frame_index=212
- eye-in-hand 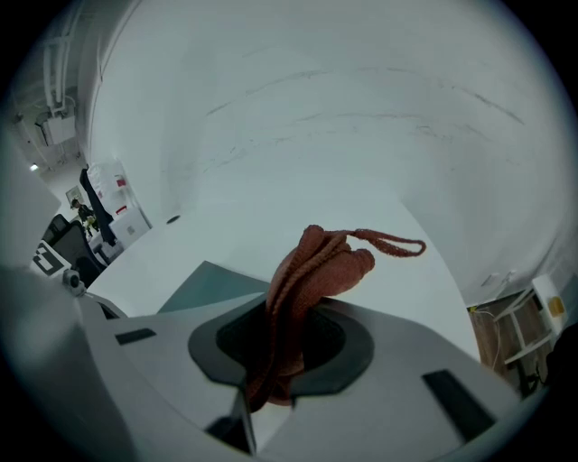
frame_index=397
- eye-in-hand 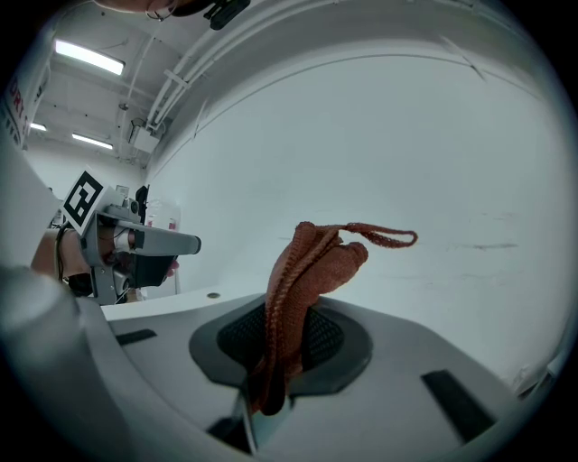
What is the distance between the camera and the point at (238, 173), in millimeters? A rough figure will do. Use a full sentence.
The distance from the camera to the point at (238, 173) is 747 mm.
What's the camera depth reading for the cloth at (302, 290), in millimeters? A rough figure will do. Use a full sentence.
The distance between the lens and the cloth at (302, 290) is 74 mm.
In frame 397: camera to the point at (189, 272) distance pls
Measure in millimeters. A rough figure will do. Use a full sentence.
The point at (189, 272) is at a depth of 928 mm.
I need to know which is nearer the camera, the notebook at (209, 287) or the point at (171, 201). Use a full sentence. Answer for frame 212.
Checking the notebook at (209, 287) against the point at (171, 201), the one with less depth is the notebook at (209, 287).
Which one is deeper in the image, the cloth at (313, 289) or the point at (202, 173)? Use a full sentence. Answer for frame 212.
When the point at (202, 173) and the cloth at (313, 289) are compared by camera distance, the farther is the point at (202, 173).
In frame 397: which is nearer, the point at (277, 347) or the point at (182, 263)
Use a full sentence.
Of the two, the point at (277, 347) and the point at (182, 263), the one nearest the camera is the point at (277, 347).
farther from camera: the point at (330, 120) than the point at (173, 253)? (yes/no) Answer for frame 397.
Yes
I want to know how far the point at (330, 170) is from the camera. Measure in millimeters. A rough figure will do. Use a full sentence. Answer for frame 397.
Measured from the camera, the point at (330, 170) is 498 mm away.
